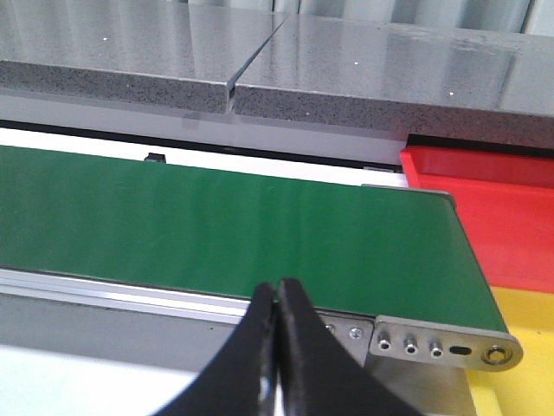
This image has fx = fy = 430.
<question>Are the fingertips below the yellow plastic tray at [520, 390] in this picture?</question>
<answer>No</answer>
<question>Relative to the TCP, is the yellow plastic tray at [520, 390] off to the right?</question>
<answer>Yes</answer>
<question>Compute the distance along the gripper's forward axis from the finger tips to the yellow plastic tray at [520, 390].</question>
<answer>4.9 inches</answer>
